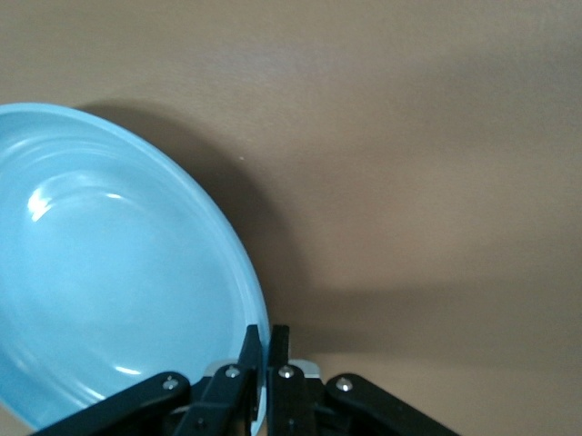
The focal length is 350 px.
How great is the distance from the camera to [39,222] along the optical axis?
18.2cm

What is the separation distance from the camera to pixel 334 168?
0.439 ft

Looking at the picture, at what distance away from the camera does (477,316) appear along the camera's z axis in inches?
5.41

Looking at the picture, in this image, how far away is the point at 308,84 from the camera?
12.7cm

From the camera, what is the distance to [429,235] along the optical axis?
0.132 meters

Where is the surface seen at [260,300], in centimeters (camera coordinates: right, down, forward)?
(-1.3, 3.3, 14.4)

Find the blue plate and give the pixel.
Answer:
(118, 272)

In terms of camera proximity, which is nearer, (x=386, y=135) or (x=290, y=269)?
(x=386, y=135)

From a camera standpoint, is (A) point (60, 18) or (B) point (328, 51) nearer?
(B) point (328, 51)

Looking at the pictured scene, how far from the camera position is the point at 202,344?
18.1 centimetres

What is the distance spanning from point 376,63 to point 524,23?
4.4 centimetres

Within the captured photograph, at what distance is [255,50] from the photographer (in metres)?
0.128

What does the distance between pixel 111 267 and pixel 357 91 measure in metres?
0.147

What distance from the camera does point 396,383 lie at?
0.157 metres

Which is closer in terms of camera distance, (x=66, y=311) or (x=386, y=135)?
(x=386, y=135)

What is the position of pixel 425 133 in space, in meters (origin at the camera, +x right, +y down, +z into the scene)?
(0.046, -0.030, 0.122)

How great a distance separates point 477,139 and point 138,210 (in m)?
0.144

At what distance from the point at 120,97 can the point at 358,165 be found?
0.342 feet
